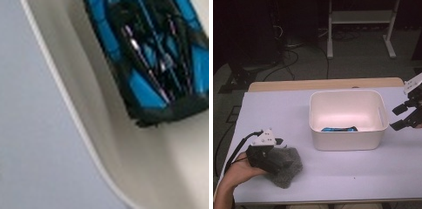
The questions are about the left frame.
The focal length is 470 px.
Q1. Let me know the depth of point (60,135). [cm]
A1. Somewhere near 32.1 cm.

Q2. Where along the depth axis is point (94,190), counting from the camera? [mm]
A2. About 301 mm.

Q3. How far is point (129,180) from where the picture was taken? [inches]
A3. 11.8 in, roughly.

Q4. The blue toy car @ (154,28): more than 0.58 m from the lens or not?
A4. No.

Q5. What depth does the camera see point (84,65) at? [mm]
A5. 333 mm from the camera.

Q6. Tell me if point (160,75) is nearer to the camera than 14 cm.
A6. No.

